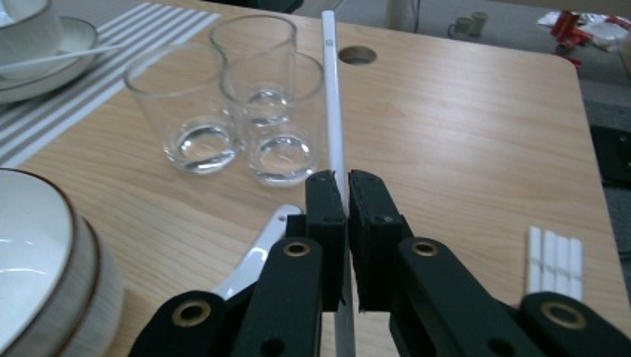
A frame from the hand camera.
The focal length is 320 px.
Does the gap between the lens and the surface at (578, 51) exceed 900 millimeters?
Yes.

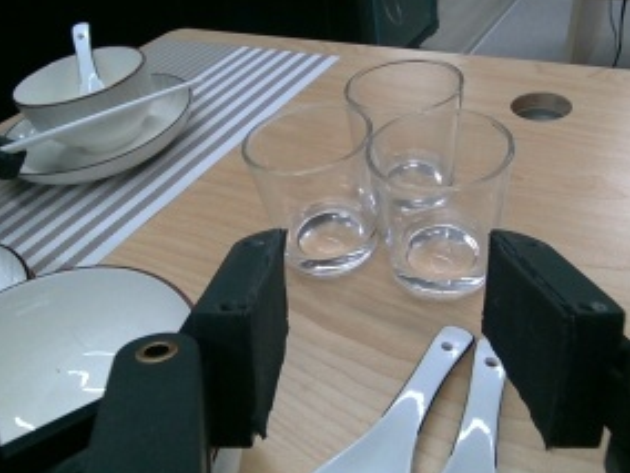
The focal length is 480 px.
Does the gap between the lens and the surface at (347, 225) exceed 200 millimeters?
Yes.

